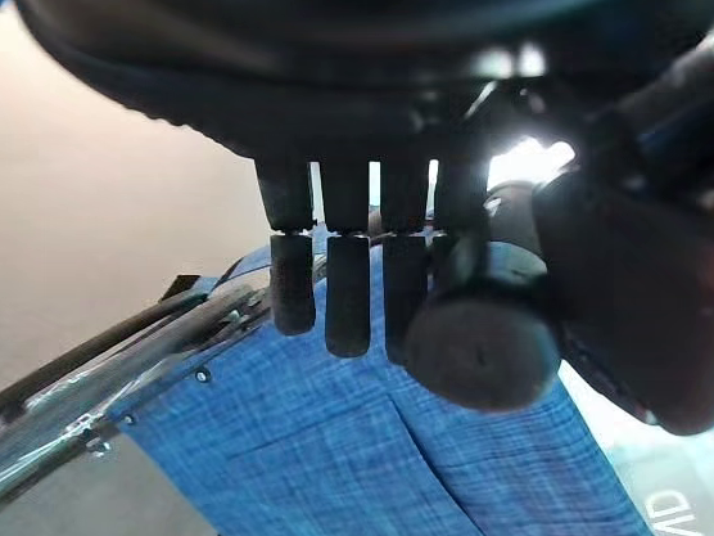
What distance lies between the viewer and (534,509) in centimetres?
18.9

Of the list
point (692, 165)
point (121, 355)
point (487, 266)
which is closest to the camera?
point (692, 165)

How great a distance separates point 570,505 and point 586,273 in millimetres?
183

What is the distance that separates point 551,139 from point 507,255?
0.02 metres

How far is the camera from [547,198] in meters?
0.06

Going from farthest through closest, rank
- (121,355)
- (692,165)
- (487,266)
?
(121,355), (487,266), (692,165)

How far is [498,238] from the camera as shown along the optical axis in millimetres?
77

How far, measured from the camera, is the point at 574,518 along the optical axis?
0.18m

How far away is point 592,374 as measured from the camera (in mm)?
61

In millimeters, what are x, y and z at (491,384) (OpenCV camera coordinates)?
(23, 20, 65)

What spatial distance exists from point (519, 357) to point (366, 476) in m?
0.20

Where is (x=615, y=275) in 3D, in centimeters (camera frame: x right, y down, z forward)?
(3.6, 0.1, 5.2)

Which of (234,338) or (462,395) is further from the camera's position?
(234,338)

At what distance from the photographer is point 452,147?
0.244 feet

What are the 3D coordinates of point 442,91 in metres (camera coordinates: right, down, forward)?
(0.012, -0.025, 0.056)

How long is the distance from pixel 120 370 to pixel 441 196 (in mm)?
207

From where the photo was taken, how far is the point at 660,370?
5.2 centimetres

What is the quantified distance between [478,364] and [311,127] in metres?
0.05

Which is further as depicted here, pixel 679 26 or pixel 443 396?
pixel 443 396

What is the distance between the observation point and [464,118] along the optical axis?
0.06m

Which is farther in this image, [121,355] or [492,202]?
[121,355]

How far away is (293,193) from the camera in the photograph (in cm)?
10.6
